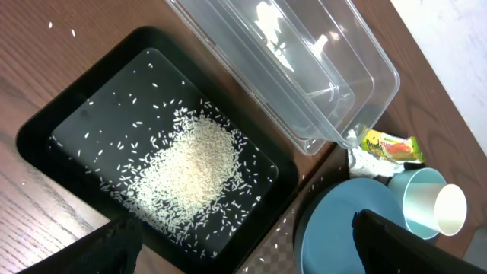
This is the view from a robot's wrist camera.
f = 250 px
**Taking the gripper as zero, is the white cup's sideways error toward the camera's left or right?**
right

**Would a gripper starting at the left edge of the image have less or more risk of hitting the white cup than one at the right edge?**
less

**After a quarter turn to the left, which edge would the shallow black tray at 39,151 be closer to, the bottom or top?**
bottom

